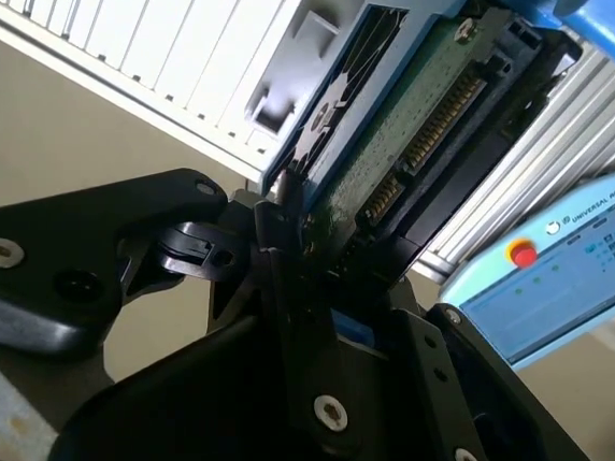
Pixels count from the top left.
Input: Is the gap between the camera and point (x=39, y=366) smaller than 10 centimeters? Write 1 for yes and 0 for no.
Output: 1
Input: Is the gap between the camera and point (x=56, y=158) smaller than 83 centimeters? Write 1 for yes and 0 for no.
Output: 0
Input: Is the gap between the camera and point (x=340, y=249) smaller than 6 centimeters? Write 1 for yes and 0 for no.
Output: 0
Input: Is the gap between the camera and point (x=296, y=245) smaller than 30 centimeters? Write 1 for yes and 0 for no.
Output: 1
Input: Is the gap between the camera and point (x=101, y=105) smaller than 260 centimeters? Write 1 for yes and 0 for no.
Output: 1
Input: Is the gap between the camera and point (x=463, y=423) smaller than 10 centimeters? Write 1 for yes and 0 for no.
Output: 1
